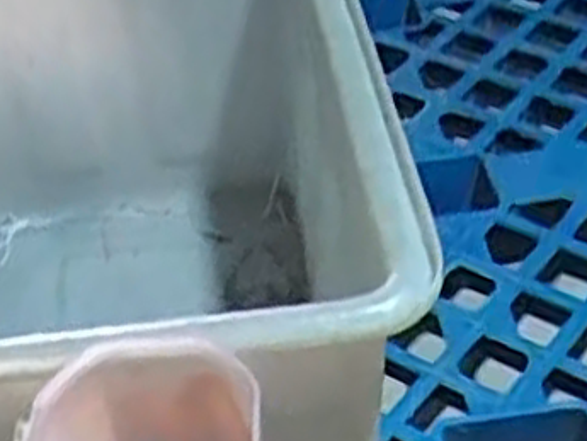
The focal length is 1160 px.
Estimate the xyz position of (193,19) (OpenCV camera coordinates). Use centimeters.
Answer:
(-10.4, -20.7, 122.2)

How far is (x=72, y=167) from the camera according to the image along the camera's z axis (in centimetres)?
140.5

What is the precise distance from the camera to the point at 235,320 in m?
0.714

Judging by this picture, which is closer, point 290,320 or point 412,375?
point 290,320

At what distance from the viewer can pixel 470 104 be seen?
153.4cm

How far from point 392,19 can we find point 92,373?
0.992 meters

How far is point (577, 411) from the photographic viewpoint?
113.4cm

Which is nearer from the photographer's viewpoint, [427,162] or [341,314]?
[341,314]

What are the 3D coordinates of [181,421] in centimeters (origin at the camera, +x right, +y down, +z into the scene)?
(-7.2, 12.8, 73.3)

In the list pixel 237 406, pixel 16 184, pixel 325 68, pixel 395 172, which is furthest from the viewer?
pixel 16 184

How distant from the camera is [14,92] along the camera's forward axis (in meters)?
1.340

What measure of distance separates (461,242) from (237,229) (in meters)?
0.255

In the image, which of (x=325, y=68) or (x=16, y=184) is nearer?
(x=325, y=68)

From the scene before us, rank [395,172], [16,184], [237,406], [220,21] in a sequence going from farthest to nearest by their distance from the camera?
1. [16,184]
2. [220,21]
3. [395,172]
4. [237,406]

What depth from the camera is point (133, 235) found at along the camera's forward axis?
135.0cm

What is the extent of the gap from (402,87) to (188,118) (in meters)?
0.386

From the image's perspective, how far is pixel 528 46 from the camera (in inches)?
61.26

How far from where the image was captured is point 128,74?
1.297 m

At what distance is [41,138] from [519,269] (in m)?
0.593

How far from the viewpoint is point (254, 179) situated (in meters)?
1.341

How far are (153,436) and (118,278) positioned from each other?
583 millimetres

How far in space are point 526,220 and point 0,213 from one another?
0.631m

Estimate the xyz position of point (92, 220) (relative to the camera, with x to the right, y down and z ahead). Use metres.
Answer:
(-0.236, 0.000, 1.366)
